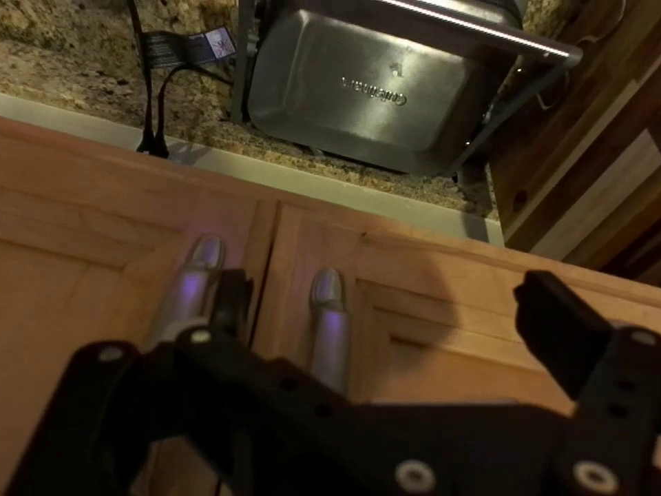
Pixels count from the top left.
Which is nearer to us in this shot, the spot at pixel (517, 277) or the spot at pixel (18, 186)? Tell me briefly.
The spot at pixel (18, 186).

Which one is more distant from the lens: the spot at pixel (487, 240) or the spot at pixel (652, 270)? Tell me briefly.
The spot at pixel (487, 240) is farther.

Estimate the distance from the camera to the spot at pixel (520, 281). Round it. Tell me briefly.
Roughly 26 centimeters from the viewpoint.

How far is the spot at pixel (67, 36) from where the picture was taken? Round it. Tell me briefly.
The depth is 73 centimeters.

camera to the spot at pixel (620, 59) distance pls
Round it. Tell me briefly.
About 54 centimeters from the camera.

